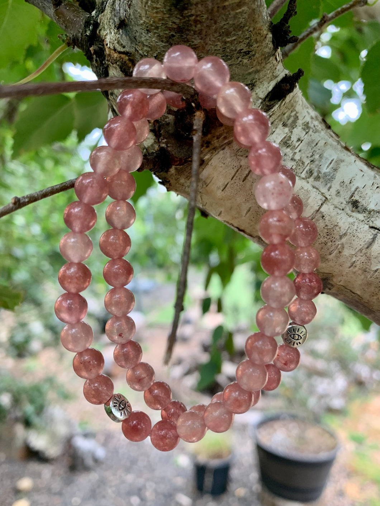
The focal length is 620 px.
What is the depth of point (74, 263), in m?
0.13
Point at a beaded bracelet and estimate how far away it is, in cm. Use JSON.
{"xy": [121, 270], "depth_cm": 13.5}
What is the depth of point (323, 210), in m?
0.13
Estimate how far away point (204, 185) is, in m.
0.13
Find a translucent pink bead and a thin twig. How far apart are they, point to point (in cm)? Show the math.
Translucent pink bead: pixel (210, 75), depth ~ 10.9 cm
Thin twig: pixel (188, 232), depth ~ 9.9 cm
Difference across the image ~ 2.8 cm
Depth difference = 10.9 - 9.9 = 1.0 cm
Distance = sqrt(difference across the image**2 + depth difference**2) = sqrt(2.8**2 + 1.0**2) = 3.0 cm
